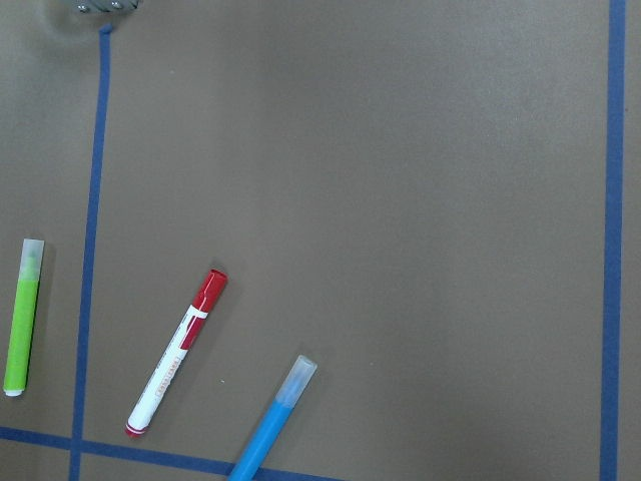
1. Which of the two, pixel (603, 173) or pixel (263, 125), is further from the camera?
Comparing pixel (603, 173) with pixel (263, 125), the object at greater depth is pixel (263, 125).
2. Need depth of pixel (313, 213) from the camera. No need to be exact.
The distance from the camera to pixel (313, 213) is 0.35 meters.
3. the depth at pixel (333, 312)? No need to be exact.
The picture puts pixel (333, 312) at a depth of 0.34 meters.
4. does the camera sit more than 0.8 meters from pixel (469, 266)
No
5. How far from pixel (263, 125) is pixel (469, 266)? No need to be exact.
Between pixel (469, 266) and pixel (263, 125), the distance is 0.19 meters.
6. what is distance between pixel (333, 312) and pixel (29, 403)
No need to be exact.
The vector from pixel (333, 312) to pixel (29, 403) has a length of 0.28 meters.
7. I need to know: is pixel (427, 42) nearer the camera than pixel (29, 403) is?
Yes
